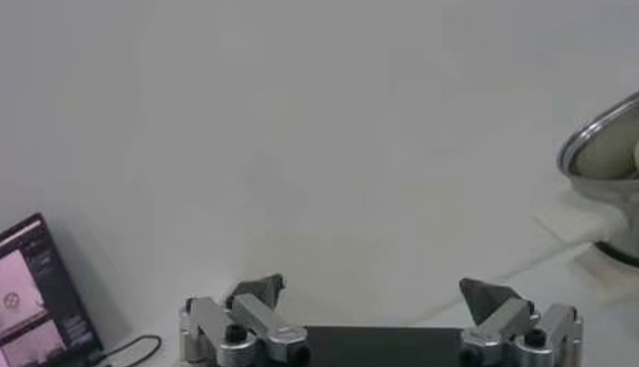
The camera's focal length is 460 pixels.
Prompt: Give me the depth of the point at [427, 177]. Use cm. Tell me briefly.
Response: Somewhere near 69.2 cm.

Prompt: Out of the point at [606, 358] and the point at [124, 82], which one is the farther away? Tell me briefly.
Response: Looks like the point at [124, 82].

Prompt: Compute the depth of the point at [199, 58] in camera coordinates. Use cm. Tell me briefly.
Response: About 72.0 cm from the camera.

Prompt: Pick the farther one: the point at [602, 200] or the point at [376, 126]. Tell me briefly.
Response: Looks like the point at [376, 126].

